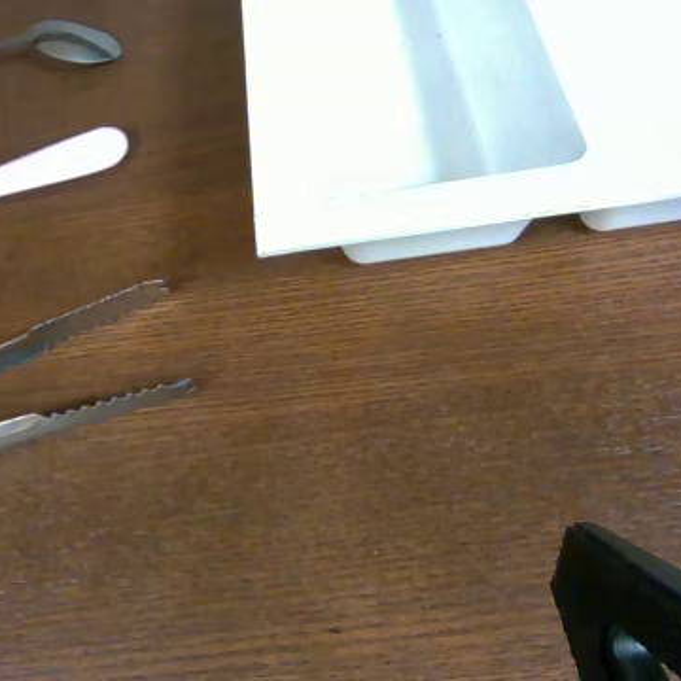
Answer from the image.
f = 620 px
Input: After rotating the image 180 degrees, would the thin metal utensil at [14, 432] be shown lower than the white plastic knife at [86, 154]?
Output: no
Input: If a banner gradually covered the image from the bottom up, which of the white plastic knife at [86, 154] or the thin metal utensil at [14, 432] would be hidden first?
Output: the thin metal utensil
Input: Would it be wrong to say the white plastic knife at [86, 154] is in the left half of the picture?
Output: no
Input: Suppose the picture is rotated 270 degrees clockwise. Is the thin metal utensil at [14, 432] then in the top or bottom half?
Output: bottom
